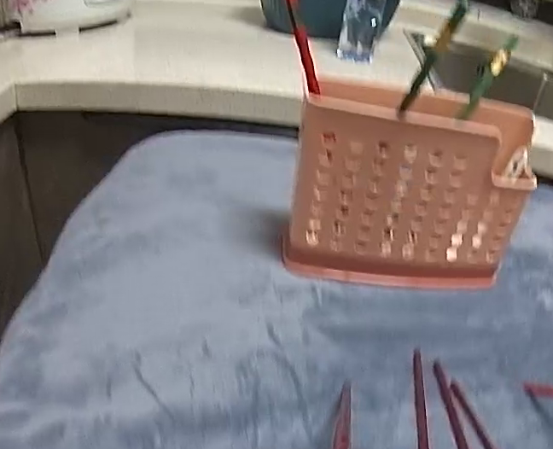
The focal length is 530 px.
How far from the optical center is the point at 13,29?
0.810m

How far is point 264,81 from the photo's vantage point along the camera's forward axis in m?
0.638

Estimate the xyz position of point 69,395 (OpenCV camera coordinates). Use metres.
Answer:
(-0.130, 0.099, 0.294)

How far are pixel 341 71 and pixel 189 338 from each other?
1.626 feet

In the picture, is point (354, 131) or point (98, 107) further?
point (98, 107)

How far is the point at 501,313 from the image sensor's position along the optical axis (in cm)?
39.0

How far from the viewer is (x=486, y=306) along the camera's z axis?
0.396 metres

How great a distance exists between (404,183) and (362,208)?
36 millimetres

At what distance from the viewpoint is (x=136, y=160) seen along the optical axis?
0.572m

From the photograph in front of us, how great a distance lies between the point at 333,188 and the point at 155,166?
0.249 metres

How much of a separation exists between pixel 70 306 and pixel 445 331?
10.94 inches

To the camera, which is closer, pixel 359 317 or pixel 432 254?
pixel 359 317

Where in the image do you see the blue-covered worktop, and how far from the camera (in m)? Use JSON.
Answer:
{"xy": [172, 377], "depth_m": 0.312}

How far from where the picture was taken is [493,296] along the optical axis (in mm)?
408

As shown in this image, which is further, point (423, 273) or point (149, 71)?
point (149, 71)

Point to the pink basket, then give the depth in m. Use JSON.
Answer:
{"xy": [404, 207], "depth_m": 0.376}

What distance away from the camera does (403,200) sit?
1.221 feet

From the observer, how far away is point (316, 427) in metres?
0.289

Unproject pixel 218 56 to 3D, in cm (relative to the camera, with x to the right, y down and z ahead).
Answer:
(-8.4, -24.0, 71.9)
